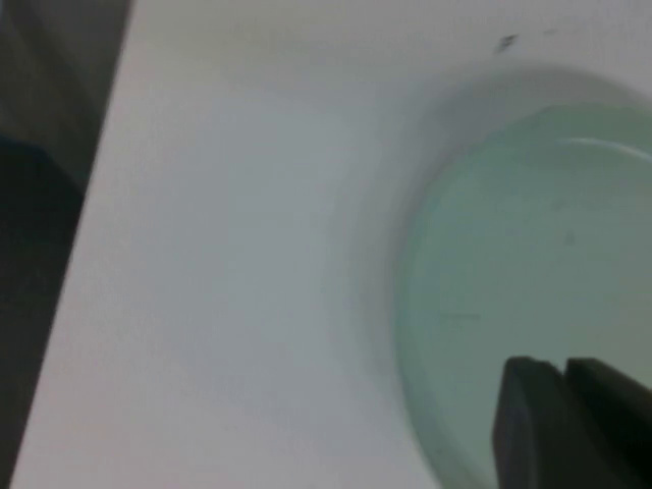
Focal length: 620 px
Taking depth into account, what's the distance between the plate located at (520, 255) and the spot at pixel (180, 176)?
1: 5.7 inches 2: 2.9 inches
1
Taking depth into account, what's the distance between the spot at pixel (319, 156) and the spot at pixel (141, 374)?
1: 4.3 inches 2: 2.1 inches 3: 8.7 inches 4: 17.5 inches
1
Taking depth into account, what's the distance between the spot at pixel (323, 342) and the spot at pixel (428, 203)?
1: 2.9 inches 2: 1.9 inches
1
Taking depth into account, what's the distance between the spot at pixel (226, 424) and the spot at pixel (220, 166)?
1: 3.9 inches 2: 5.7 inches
1
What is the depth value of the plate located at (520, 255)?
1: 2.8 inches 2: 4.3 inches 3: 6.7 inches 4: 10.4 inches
4
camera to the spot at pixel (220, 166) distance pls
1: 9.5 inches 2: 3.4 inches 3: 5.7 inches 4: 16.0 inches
1
